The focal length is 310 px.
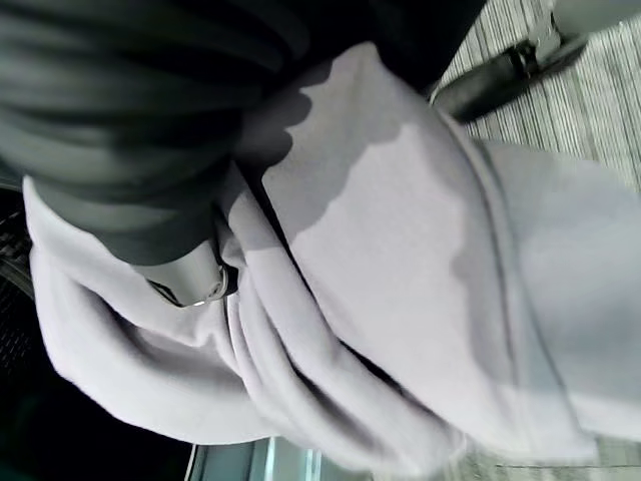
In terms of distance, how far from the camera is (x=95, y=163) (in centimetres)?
4.8

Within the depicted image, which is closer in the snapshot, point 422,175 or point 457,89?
point 422,175

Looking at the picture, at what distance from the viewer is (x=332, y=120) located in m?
0.074

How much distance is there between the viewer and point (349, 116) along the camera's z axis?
0.073m

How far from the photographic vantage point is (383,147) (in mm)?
72

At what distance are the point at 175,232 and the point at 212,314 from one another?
3.8 centimetres

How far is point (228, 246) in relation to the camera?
8.0 centimetres

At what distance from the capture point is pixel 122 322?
10.8cm

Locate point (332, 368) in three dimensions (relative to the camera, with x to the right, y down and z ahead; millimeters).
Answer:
(7, 29, 81)

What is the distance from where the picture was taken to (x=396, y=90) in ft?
0.224

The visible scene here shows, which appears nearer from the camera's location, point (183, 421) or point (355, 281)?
point (355, 281)

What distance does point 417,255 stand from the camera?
7.2 centimetres

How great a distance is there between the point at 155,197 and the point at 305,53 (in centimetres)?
4.0

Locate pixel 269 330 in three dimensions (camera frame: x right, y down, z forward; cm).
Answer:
(-1.0, 2.0, 8.6)

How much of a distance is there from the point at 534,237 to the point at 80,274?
4.83 inches

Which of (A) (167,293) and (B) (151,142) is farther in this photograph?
(A) (167,293)

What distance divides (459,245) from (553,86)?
0.644 m
